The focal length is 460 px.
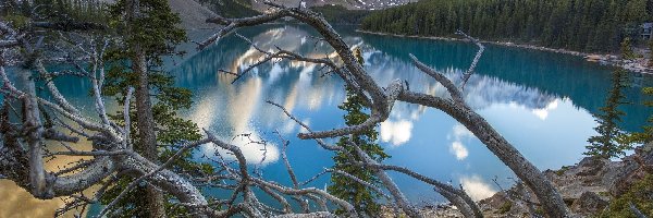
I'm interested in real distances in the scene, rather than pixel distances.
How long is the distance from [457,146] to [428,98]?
30.1 m

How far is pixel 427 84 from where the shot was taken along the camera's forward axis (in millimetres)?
61188

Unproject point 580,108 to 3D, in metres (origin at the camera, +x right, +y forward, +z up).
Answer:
(25.95, 47.06, 0.06)

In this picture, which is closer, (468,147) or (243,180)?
(243,180)

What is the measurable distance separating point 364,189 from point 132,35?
10.1 meters

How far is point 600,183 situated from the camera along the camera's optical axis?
58.8ft

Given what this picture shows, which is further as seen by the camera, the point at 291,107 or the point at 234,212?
the point at 291,107

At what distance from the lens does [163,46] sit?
1107 cm

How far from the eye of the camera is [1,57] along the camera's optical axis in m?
2.45

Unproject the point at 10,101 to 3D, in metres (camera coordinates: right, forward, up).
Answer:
(-1.62, 2.37, 0.04)

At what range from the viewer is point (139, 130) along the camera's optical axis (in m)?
10.8

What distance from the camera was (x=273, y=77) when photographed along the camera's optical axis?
5753cm

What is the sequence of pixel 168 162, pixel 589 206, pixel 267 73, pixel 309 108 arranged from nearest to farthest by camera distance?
1. pixel 168 162
2. pixel 589 206
3. pixel 309 108
4. pixel 267 73

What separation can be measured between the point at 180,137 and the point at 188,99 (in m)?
1.35

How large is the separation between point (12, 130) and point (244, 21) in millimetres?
1225

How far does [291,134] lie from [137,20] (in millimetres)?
22103

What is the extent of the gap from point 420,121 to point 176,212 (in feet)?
109

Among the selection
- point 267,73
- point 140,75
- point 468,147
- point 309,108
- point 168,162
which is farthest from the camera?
point 267,73

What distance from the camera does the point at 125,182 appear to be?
9.66 metres

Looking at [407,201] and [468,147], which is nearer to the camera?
[407,201]

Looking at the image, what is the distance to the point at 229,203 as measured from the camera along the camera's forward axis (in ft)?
9.92

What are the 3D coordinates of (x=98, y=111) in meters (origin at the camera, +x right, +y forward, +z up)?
(-1.98, 4.00, -0.02)

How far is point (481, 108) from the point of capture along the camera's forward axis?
4634 centimetres
